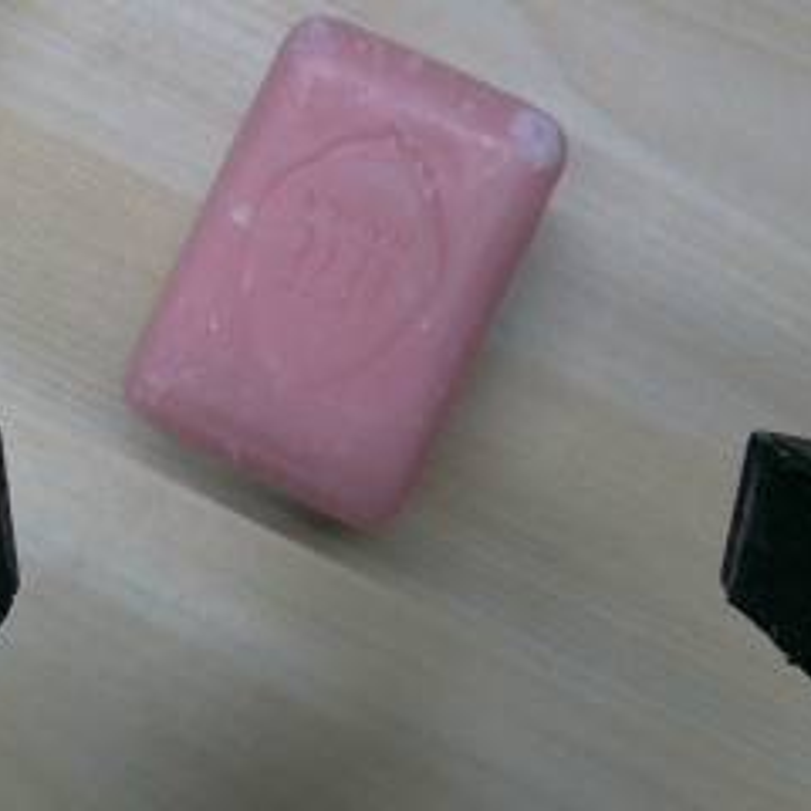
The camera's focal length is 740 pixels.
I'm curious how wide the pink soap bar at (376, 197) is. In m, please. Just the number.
0.049
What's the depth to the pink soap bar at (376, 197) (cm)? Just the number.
11.9
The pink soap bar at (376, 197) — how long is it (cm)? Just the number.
7.3
